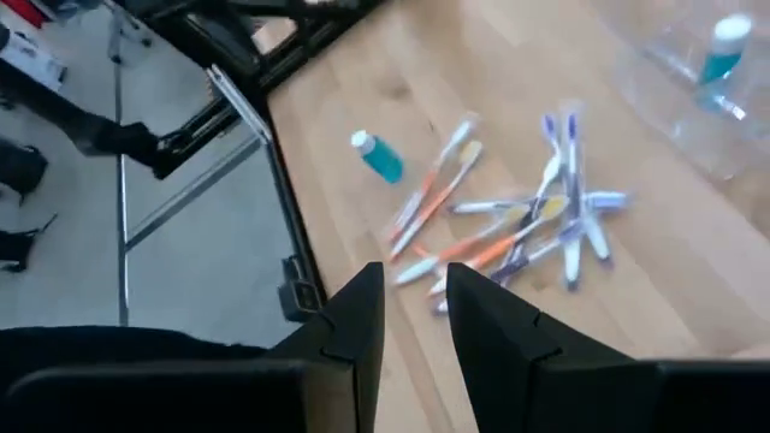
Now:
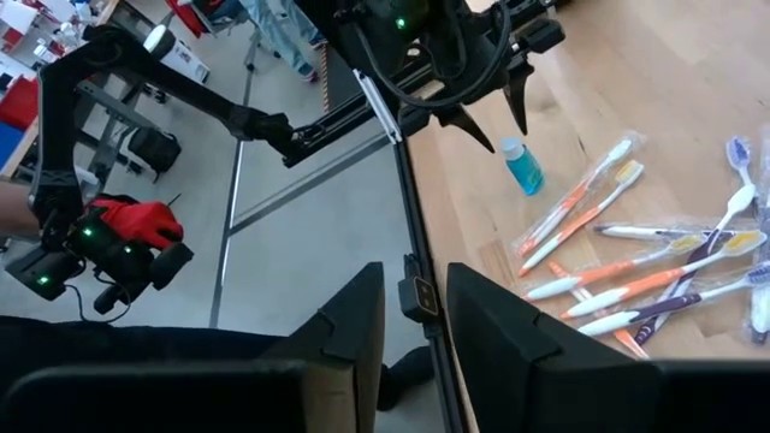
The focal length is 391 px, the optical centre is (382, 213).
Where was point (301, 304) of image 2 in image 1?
[218, 310]
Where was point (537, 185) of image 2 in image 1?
[397, 173]
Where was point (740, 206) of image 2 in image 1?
[551, 175]
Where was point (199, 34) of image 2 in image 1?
[39, 24]
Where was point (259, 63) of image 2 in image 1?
[126, 53]
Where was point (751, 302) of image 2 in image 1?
[564, 257]
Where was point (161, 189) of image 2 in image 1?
[31, 212]
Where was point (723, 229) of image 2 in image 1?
[542, 196]
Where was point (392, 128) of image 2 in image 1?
[260, 127]
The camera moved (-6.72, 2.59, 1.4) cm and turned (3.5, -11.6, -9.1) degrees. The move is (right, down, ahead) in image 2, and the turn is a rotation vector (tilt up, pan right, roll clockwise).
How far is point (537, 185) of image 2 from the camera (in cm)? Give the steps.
Match in image 1: (397, 173)
Lens distortion: small
Corrected for the turn = (397, 173) rotated by (-3.5, 11.6, 9.1) degrees = (482, 206)
Parallax in x = 482 - 537 = -55 px
Pixels from centre = 482 - 382 = 100 px
Depth = (focal length · move right - pixels from centre · move ahead) / parallax = (391 · (-6.72) - 100 · 1.4) / (-55) = (-2627.52 - 140) / (-55) = -2767.52 / (-55) = 50.3 cm
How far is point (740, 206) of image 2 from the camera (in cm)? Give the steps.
Match in image 1: (551, 175)
Lens distortion: small
Corrected for the turn = (551, 175) rotated by (-3.5, 11.6, 9.1) degrees = (657, 233)
Parallax in x = 657 - 740 = -83 px
Pixels from centre = 657 - 382 = 275 px
Depth = (focal length · move right - pixels from centre · move ahead) / parallax = (391 · (-6.72) - 275 · 1.4) / (-83) = (-2627.52 - 385) / (-83) = -3012.52 / (-83) = 36.3 cm
